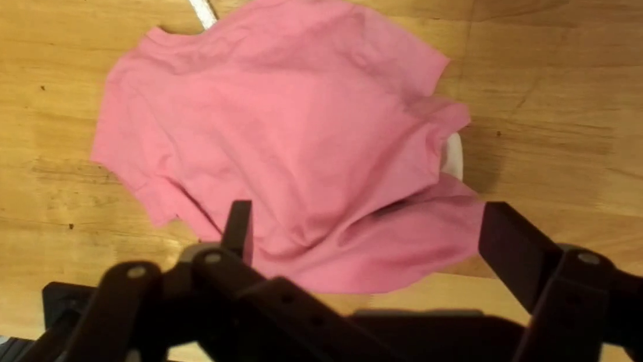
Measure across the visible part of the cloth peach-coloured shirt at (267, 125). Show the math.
Real size ≈ 32.3 cm
Endpoints: (108, 76), (469, 189)
Apparent size = √((469 - 108)² + (189 - 76)²) = 378 px
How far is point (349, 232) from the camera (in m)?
0.288
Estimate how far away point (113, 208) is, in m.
0.437
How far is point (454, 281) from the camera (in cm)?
41.2
